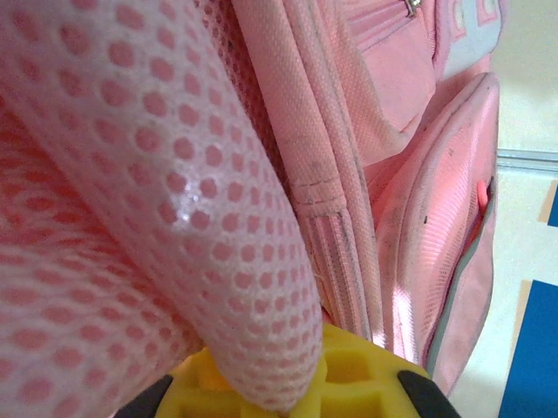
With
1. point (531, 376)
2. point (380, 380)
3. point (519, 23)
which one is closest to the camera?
point (380, 380)

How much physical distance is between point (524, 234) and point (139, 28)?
79.3cm

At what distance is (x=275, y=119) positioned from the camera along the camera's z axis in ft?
0.234

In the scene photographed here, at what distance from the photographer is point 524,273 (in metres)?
0.631

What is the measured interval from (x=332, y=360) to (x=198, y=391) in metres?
0.028

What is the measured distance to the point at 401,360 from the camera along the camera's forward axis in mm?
68

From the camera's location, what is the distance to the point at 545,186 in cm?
67.2

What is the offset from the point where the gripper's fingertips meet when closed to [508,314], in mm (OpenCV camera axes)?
(415, 159, 523)

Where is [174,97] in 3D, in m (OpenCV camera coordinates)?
(-0.012, -0.012, 0.038)

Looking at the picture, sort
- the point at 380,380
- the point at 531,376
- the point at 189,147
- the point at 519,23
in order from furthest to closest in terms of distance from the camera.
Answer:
the point at 531,376 > the point at 519,23 > the point at 380,380 > the point at 189,147

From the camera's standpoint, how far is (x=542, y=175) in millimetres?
679

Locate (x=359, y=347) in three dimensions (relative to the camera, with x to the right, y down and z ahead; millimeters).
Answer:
(17, 29, 72)

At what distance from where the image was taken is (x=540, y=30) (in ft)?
1.503

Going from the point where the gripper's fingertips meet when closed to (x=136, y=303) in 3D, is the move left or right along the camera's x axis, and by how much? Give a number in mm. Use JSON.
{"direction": "left", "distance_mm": 21}

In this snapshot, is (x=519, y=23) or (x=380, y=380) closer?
(x=380, y=380)

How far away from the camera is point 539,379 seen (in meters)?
0.562

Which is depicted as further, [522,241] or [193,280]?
[522,241]

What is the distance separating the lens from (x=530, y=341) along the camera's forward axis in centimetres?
58.7

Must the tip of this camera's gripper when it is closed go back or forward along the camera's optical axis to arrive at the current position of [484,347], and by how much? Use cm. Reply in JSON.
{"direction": "forward", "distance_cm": 52.1}

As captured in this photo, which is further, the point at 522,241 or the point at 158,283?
the point at 522,241

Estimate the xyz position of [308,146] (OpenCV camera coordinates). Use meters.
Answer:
(0.006, -0.013, 0.073)

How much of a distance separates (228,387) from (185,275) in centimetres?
2.7

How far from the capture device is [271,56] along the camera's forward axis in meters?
0.066

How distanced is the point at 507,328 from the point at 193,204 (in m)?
0.740

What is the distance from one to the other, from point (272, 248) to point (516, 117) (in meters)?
0.731

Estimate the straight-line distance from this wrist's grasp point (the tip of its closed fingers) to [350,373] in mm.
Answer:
27

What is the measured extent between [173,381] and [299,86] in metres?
0.060
